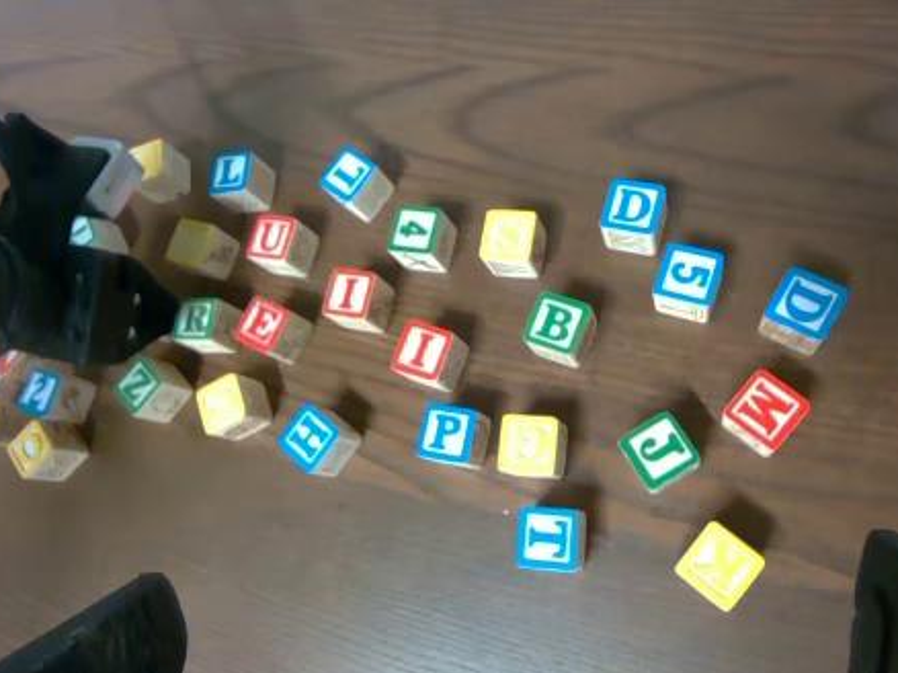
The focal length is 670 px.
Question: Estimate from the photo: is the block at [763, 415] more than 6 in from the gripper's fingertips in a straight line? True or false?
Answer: True.

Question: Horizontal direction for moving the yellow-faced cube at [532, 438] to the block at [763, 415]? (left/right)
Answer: right

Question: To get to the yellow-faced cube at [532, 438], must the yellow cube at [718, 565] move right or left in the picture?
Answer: left

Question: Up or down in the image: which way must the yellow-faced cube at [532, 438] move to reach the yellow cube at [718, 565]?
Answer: down

